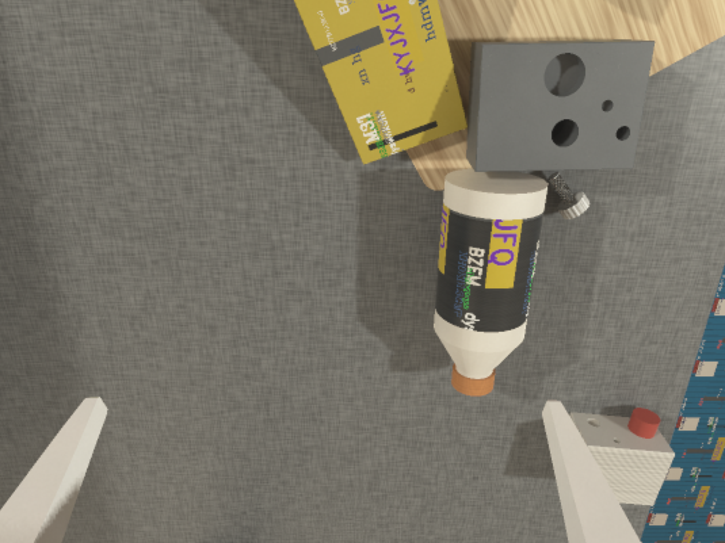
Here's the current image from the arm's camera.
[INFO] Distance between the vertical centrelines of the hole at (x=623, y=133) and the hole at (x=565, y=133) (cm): 3 cm
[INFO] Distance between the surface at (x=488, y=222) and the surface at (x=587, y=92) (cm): 9 cm
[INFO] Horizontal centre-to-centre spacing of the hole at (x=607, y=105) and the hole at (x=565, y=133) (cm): 3 cm
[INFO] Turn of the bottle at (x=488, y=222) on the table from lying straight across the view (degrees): 89 degrees
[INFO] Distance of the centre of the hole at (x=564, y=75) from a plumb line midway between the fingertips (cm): 12 cm
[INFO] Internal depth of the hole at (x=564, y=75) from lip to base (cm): 1 cm
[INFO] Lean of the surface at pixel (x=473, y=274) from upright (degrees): 65 degrees
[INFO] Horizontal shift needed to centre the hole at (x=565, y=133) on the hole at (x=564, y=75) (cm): 3 cm
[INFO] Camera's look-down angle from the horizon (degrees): 66 degrees
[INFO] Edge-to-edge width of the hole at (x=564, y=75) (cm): 2 cm
